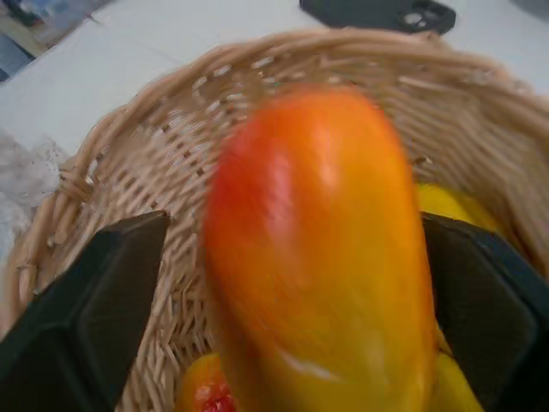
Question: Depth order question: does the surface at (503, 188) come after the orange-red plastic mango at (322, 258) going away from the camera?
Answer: Yes

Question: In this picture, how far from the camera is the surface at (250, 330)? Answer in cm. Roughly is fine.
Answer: Approximately 7 cm

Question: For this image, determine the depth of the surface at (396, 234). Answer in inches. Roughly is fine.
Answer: Approximately 3 in

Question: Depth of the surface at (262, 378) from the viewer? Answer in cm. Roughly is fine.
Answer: Approximately 7 cm

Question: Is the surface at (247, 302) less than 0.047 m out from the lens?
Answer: No

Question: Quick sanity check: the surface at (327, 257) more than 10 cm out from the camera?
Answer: No

